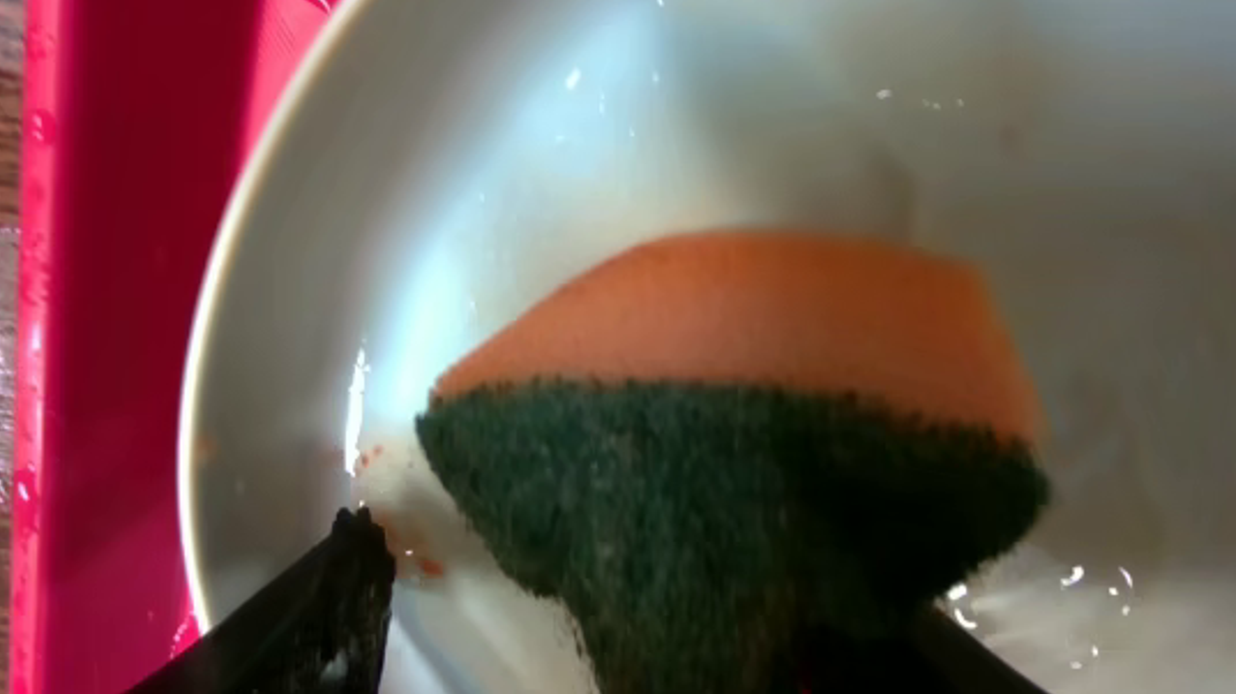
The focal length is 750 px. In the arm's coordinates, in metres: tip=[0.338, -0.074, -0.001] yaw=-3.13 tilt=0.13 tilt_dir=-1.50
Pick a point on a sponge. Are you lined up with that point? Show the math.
Sponge: pixel (725, 443)
Spot straight below the gripper: (583, 560)
Gap right in the picture ≈ 0.015 m
Gap up in the picture ≈ 0.024 m
Picture right, in the arm's axes = (cos(yaw), sin(yaw)) = (cos(-3.13), sin(-3.13)) = (-1.000, -0.012)
Picture up, in the arm's axes = (-sin(yaw), cos(yaw)) = (0.012, -1.000)
Move = gap right × picture right + gap up × picture up = 0.015 × (-1.000, -0.012) + 0.024 × (0.012, -1.000) = (-0.015, -0.024) m
Target = tip + move = (0.338, -0.074) + (-0.015, -0.024) = (0.323, -0.098) m
Length of the move = √((-0.015)² + (-0.024)²) = 0.028 m
Lined up (within 0.02 m)? 0.028 ≥ 0.02, so no
